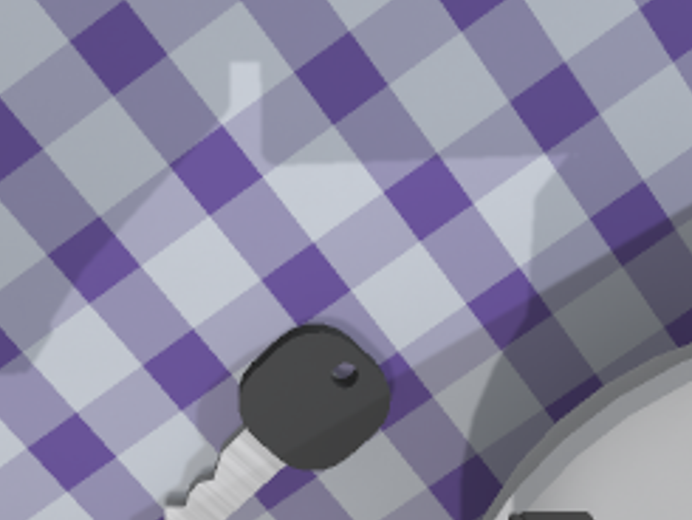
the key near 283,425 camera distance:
16cm.
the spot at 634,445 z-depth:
17cm.
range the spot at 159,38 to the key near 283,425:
6cm.
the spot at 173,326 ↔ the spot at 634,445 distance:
7cm.
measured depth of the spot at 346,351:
16cm.
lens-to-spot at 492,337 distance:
16cm.
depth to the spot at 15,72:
14cm.
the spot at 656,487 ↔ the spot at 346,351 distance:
5cm.
